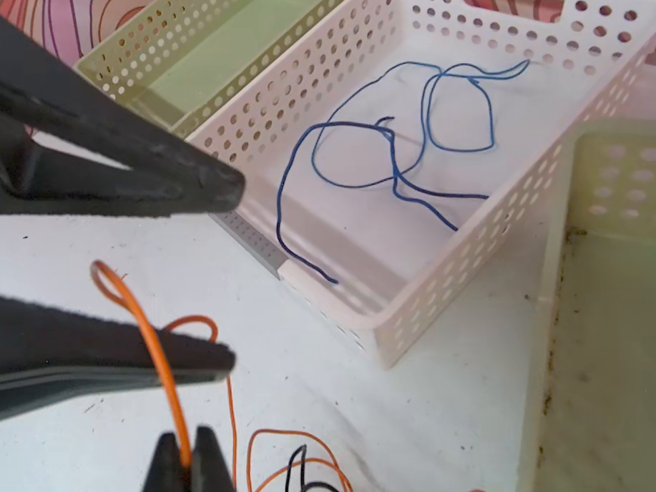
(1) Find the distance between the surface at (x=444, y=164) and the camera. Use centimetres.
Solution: Approximately 42.2 cm.
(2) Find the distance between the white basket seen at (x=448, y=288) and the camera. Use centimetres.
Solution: Approximately 34.1 cm.
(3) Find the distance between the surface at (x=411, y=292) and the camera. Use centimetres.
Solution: Approximately 28.1 cm.
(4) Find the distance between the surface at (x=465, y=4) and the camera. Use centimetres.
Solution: Approximately 45.1 cm.
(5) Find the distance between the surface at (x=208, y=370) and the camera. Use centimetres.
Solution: Approximately 8.9 cm.
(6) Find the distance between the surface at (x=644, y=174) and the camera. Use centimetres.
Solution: Approximately 33.3 cm.
